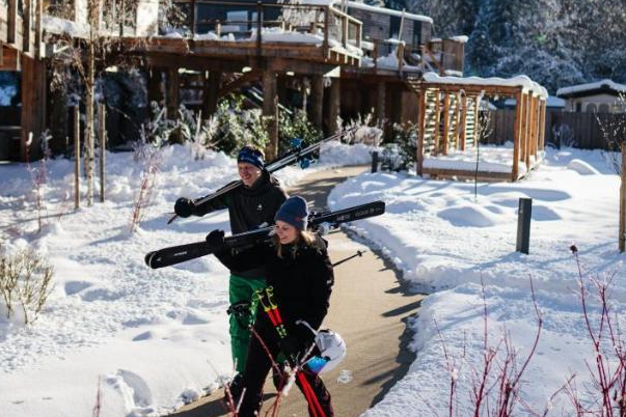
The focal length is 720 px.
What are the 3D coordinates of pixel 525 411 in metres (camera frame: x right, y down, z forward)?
(1.34, 1.25, 4.60)

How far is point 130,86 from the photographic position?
84.5ft

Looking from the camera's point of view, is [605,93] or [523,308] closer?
[523,308]

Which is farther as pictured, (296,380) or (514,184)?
(514,184)

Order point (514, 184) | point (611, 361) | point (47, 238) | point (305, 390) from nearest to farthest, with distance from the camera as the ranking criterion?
1. point (305, 390)
2. point (611, 361)
3. point (47, 238)
4. point (514, 184)

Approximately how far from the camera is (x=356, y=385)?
525 centimetres

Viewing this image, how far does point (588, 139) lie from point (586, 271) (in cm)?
2444

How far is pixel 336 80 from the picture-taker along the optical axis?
25.1 m

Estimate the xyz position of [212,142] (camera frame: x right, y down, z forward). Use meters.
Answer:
(-2.46, -1.66, 17.97)

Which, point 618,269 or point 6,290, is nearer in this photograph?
point 6,290

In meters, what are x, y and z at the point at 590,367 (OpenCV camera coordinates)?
(1.97, 1.12, 5.18)

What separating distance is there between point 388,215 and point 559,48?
3778 centimetres

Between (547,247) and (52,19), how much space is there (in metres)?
12.3

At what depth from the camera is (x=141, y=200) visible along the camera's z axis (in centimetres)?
1133

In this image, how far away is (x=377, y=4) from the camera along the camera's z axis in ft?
157

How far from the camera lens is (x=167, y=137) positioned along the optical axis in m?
17.6

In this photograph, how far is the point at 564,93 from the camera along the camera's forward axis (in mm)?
35874

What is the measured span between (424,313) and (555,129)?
27270mm

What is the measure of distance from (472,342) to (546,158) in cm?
2114

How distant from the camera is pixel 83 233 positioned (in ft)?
34.6

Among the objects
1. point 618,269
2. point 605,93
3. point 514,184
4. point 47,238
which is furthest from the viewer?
point 605,93

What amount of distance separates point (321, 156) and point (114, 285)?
1452cm

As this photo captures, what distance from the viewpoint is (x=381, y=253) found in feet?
31.9
